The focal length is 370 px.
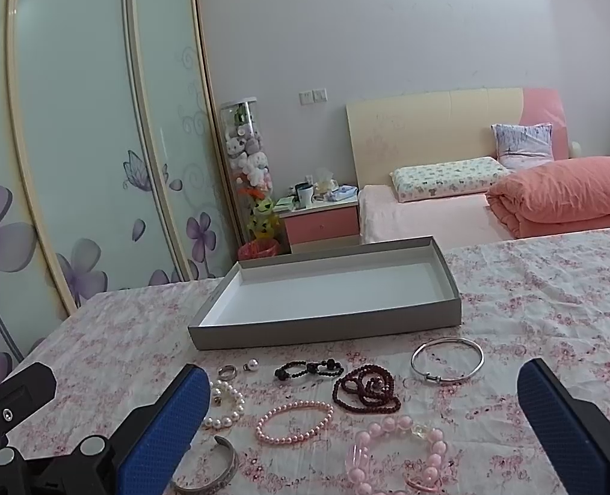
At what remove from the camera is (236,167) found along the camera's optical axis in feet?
7.54

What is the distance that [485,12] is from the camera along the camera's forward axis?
6.223 ft

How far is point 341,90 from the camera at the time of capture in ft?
7.37

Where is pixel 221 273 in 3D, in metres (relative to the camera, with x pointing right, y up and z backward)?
(-0.522, -0.154, -2.262)

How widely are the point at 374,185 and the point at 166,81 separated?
1.43m

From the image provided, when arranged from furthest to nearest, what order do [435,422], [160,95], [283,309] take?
[160,95]
[283,309]
[435,422]

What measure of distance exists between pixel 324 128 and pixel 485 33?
1.28 m

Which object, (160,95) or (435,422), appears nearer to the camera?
(435,422)

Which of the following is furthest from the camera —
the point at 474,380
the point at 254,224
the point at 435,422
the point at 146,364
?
the point at 254,224

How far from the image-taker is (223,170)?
2472 mm

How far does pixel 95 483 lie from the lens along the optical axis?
0.186ft

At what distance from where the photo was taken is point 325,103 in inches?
90.03

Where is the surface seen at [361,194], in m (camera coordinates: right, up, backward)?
(0.340, 0.320, -2.219)

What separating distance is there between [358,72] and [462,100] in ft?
2.25

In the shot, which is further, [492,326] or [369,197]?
[369,197]

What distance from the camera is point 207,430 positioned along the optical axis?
0.31m

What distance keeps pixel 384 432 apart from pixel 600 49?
3043 millimetres

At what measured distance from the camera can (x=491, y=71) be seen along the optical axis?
2.04m

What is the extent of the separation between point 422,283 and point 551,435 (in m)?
0.43

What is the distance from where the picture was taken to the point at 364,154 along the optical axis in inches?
89.97

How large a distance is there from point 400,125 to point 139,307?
6.597 feet

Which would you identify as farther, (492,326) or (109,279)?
(109,279)

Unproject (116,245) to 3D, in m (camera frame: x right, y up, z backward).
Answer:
(-0.767, 0.013, -1.365)
